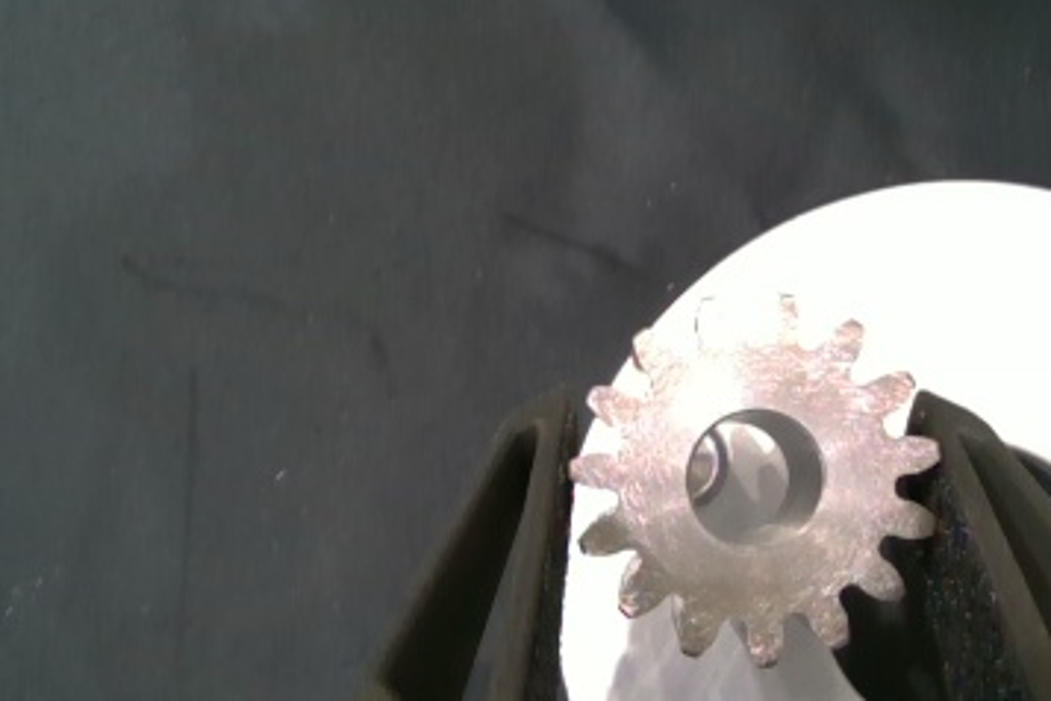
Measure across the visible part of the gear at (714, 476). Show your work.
Physical span ≈ 3.6 cm
Edge pixels: (572, 464), (892, 491)
Span in the image = √((892 - 572)² + (491 - 464)²) = 321 px
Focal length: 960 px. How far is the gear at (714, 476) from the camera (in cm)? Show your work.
Depth = focal length × physical span / span in the image = 960 × 3.6 / 321 = 10.8 cm
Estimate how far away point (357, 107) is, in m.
0.165
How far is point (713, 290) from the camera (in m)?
0.157
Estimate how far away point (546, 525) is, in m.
0.095
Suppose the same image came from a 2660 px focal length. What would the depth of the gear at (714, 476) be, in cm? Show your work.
Depth = focal length × physical span / span in the image = 2660 × 3.6 / 321 = 29.8 cm
